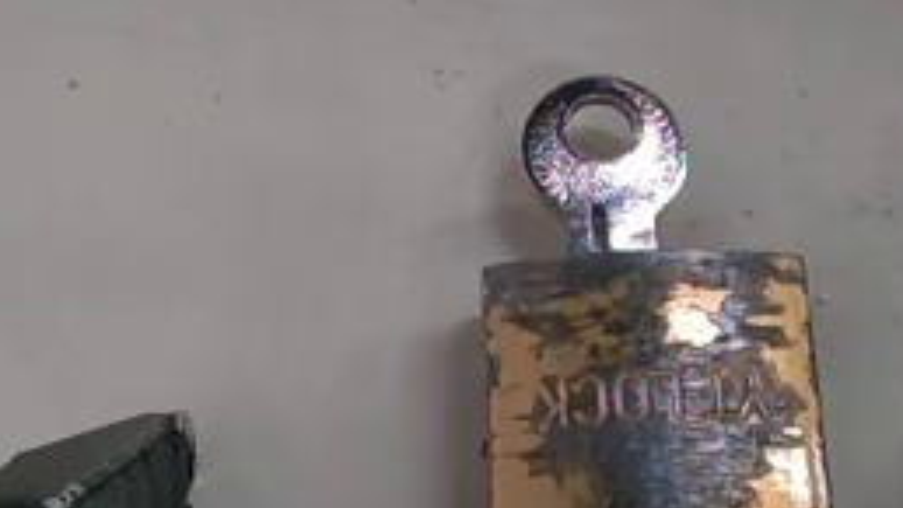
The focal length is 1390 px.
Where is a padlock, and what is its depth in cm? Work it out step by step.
Position in the image: (659, 418)
Edge pixels: (492, 475), (824, 462)
Apparent size = √((824 - 492)² + (475 - 462)²) = 332 px
Real size ≈ 2.2 cm
Distance = focal length × real size / apparent size = 1390 × 2.2 / 332 = 9.2 cm
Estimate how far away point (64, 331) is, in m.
0.113
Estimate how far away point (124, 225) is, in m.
0.115
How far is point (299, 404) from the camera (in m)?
0.109
